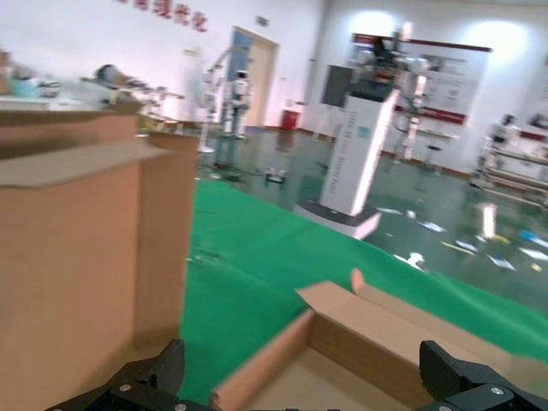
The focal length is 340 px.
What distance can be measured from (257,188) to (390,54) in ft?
6.237

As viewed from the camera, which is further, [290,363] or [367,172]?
[367,172]

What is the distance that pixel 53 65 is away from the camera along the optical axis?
3602 millimetres

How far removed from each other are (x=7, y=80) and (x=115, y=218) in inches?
101.82

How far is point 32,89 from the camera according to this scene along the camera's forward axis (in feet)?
7.445

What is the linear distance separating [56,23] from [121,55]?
73.8 cm

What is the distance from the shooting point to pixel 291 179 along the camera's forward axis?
4299 millimetres

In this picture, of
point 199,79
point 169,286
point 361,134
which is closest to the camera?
point 169,286

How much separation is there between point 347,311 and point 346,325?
0.080m

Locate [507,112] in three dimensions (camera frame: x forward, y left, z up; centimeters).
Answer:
(578.7, -403.8, 165.7)

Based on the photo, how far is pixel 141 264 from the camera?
331mm

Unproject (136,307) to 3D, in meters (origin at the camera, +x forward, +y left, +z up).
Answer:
(0.348, 0.145, -0.105)

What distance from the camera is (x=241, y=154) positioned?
4983mm

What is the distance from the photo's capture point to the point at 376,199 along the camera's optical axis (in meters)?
4.145

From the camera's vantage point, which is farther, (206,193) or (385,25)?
(385,25)

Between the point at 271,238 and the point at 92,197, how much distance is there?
490 mm

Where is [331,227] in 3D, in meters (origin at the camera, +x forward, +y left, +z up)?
(2.381, -0.396, -0.140)

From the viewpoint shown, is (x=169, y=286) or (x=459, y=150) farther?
(x=459, y=150)

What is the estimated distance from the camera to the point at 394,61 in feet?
7.472

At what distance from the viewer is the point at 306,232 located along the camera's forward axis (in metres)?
0.769

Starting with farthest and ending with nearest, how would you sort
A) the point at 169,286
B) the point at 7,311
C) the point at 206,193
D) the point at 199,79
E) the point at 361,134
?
the point at 199,79 > the point at 361,134 > the point at 206,193 > the point at 169,286 > the point at 7,311

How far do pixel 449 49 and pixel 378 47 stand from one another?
182.55 inches

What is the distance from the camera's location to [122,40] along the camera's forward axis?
4.093 m
